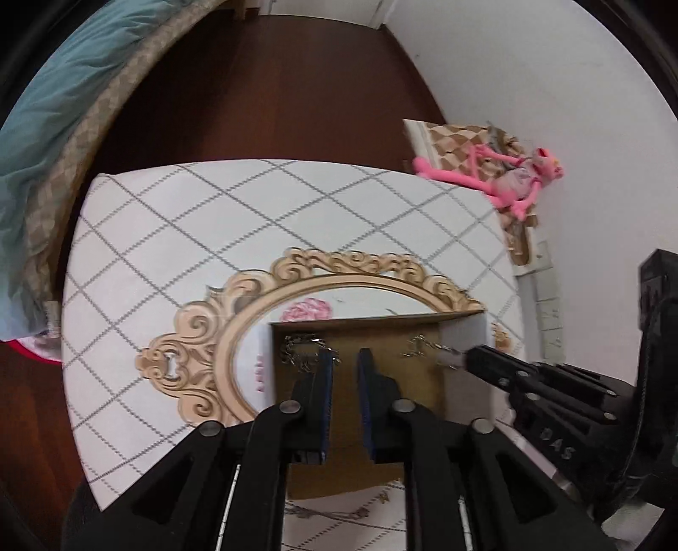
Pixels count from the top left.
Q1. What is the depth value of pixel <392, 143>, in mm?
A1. 928

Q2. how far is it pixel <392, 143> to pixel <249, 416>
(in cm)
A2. 105.4

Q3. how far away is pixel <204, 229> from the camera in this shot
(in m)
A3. 0.220

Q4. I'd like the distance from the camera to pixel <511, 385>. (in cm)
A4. 11.7

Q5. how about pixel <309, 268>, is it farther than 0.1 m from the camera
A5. yes

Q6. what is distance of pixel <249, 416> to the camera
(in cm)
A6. 19.5

